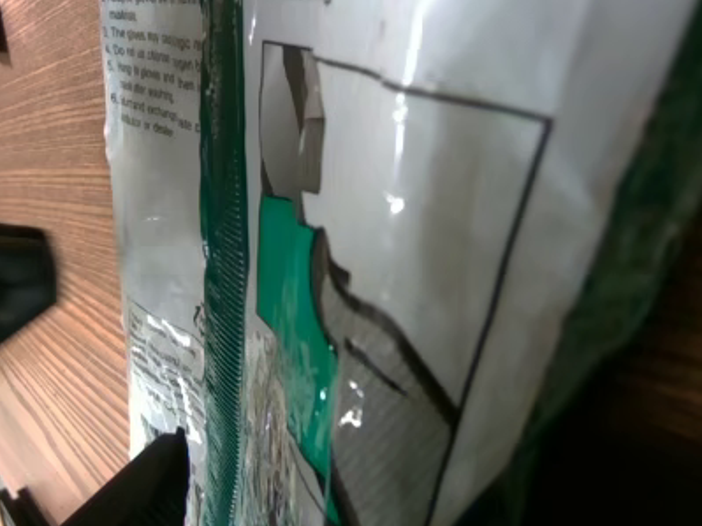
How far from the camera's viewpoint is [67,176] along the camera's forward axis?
7.46 inches

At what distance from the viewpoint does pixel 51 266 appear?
124 mm

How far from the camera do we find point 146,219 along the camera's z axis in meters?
0.147

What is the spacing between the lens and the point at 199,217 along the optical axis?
12.8 cm

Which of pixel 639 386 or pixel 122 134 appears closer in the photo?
pixel 639 386

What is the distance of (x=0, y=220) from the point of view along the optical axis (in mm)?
275

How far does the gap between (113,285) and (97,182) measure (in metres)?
0.035

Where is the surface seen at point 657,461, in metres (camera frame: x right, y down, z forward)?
(0.037, 0.024, 0.072)

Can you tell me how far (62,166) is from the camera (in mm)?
190

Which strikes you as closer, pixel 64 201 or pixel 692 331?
pixel 692 331

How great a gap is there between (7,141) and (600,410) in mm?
246

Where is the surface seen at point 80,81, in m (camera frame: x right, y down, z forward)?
(-0.081, -0.054, 0.162)

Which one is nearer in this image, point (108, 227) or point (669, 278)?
point (669, 278)

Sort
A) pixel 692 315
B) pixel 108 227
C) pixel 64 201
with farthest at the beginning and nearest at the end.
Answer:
pixel 64 201, pixel 108 227, pixel 692 315

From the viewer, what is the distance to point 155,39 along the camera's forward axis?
0.403 feet

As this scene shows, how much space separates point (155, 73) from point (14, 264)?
5.3 cm

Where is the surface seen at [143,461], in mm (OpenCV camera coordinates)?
(-29, 28, 78)

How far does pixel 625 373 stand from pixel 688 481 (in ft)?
0.045

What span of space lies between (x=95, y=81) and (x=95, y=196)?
0.124ft

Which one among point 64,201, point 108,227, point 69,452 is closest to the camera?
point 108,227

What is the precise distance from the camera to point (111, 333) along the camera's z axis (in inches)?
7.76

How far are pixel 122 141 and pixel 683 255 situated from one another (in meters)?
0.133

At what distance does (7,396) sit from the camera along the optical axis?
399mm
